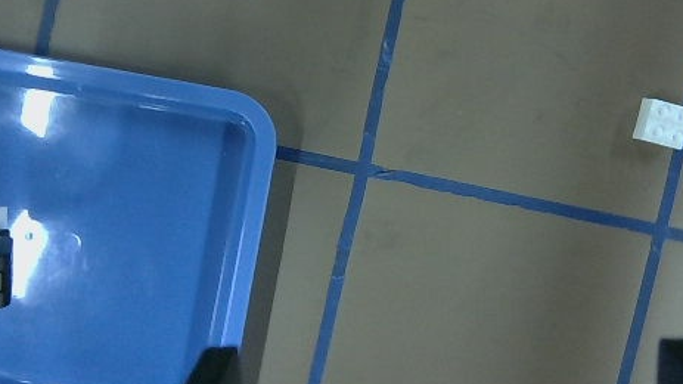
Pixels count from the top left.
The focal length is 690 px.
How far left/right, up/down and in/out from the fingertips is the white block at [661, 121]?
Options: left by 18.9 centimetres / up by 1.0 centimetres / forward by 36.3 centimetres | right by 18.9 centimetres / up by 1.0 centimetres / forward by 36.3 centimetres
right by 18.9 centimetres / up by 1.0 centimetres / forward by 36.3 centimetres

